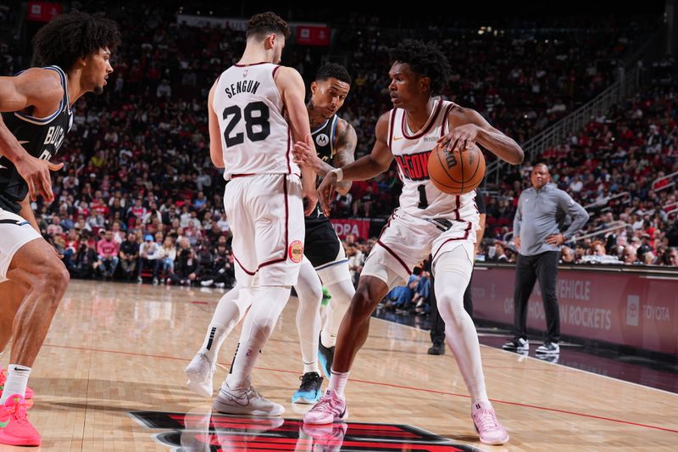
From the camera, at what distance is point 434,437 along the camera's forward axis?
3.53m

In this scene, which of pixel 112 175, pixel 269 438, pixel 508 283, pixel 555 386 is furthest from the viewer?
pixel 112 175

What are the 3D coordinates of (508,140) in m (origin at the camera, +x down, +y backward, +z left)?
(-0.44, -3.79, -0.87)

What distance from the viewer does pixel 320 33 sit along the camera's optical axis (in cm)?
2900

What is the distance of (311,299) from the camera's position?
4.54m

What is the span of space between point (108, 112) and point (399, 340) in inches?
740

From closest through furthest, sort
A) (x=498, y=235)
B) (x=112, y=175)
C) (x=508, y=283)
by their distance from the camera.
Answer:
(x=508, y=283) → (x=498, y=235) → (x=112, y=175)

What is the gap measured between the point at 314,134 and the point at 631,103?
1967 cm

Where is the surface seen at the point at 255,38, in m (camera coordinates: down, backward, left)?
(-1.03, -4.05, 0.46)

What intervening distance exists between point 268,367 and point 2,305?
2.40m

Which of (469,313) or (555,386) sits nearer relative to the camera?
(555,386)

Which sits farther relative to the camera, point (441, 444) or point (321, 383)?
point (321, 383)

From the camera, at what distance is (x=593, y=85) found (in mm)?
24938

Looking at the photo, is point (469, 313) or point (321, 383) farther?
point (469, 313)

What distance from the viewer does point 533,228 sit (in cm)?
813

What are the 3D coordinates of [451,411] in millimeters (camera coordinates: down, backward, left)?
(1073, -4266, -649)

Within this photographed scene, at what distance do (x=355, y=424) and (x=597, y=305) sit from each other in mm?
6155

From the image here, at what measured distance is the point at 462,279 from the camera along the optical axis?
3768 millimetres

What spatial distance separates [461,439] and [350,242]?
12.9 metres

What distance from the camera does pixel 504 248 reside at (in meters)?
13.5

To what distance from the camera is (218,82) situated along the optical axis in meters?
4.06

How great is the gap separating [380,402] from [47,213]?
16.1m

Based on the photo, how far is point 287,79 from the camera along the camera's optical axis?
152 inches
